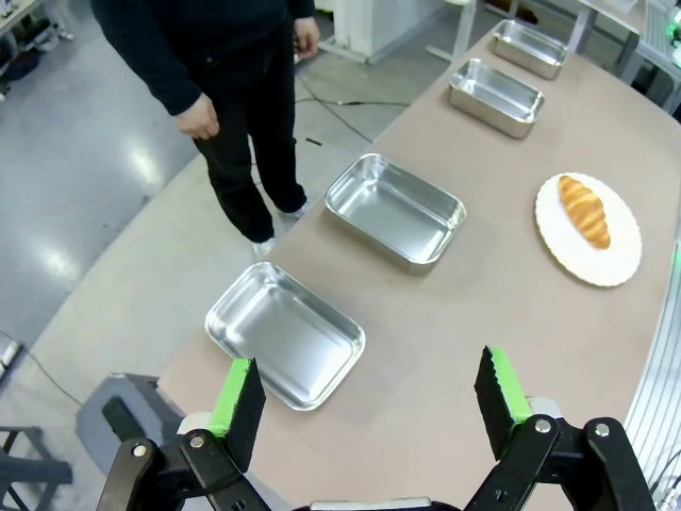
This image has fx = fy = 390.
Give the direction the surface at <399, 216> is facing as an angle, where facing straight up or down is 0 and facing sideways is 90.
About 1 deg
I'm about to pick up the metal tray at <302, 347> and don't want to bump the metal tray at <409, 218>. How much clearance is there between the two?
About 3.9 in
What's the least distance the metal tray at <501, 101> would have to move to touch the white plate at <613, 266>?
About 3.7 in
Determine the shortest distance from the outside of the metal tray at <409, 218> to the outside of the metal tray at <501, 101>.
About 8.6 in
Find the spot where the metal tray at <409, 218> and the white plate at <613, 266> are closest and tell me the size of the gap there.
About 5.5 in
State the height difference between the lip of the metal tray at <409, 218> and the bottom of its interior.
About 2.0 in
